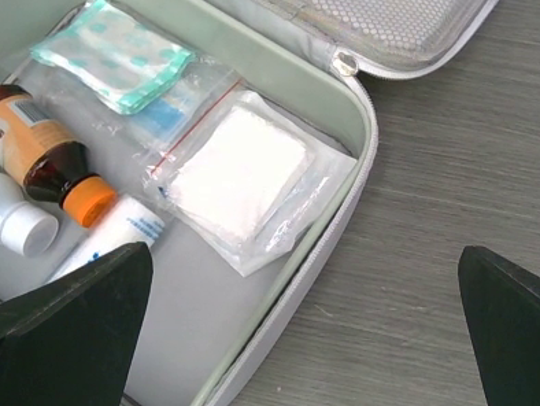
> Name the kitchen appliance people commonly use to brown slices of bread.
A toaster
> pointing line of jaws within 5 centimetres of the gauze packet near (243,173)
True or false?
false
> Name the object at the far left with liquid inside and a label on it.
A brown bottle
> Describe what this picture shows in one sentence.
An open, light-colored zippered case holding bottles and plastic packets sits on a gray wood-grain surface, with two dark gripper fingers at the bottom edges of the view.
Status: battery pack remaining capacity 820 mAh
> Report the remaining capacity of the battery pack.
820 mAh
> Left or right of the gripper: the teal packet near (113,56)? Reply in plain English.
In the photo, the teal packet near (113,56) is found to the left of the gripper.
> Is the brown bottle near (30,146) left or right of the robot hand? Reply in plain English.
To bring the tool in line with the brown bottle near (30,146), nudge it left.
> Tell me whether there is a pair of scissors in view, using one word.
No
